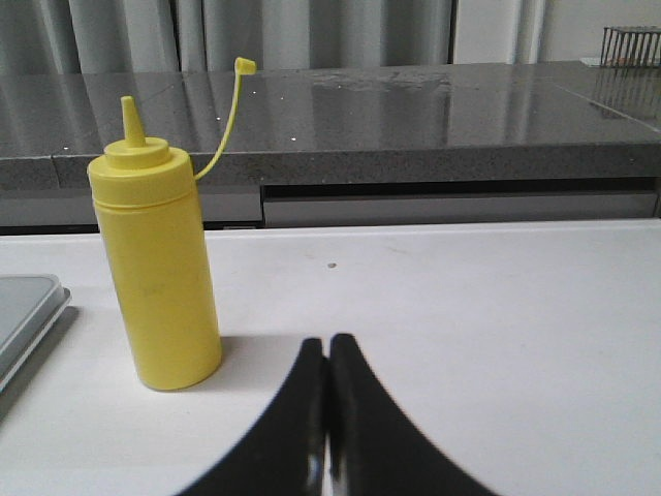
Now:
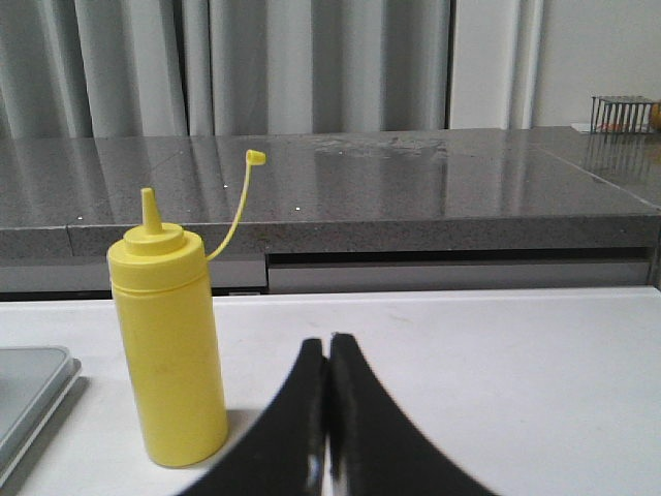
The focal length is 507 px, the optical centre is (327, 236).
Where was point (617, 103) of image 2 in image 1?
[629, 33]
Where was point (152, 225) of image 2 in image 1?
[134, 138]
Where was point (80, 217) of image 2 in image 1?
[66, 147]
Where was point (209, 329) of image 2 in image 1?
[198, 250]
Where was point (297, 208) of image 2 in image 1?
[293, 138]
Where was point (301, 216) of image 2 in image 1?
[297, 146]
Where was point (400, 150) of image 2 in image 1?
[401, 84]
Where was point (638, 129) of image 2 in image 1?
[650, 63]
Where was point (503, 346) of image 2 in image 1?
[504, 276]
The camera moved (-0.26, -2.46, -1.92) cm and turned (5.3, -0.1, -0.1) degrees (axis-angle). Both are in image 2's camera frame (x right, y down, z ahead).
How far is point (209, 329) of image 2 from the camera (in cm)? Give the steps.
Same point in image 1: (198, 250)
Lens distortion: small
Corrected for the turn = (198, 250) rotated by (-5.3, 0.1, 0.1) degrees = (198, 297)
Shift in y = 297 - 329 = -32 px
Pixels from centre = 297 - 236 = 61 px
Depth = (focal length * move down - pixels from centre * move ahead) / shift = (507 * (-2.46) - 61 * (-1.92)) / (-32) = (-1247.22 - (-117.12)) / (-32) = -1130.1 / (-32) = 35.3 cm
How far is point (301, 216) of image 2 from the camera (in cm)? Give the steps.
Same point in image 1: (297, 146)
Lens distortion: small
Corrected for the turn = (297, 146) rotated by (-5.3, 0.1, 0.1) degrees = (298, 194)
Shift in y = 194 - 216 = -22 px
Pixels from centre = 194 - 236 = -42 px
Depth = (focal length * move down - pixels from centre * move ahead) / shift = (507 * (-2.46) - (-42) * (-1.92)) / (-22) = (-1247.22 - 80.64) / (-22) = -1327.86 / (-22) = 60.4 cm
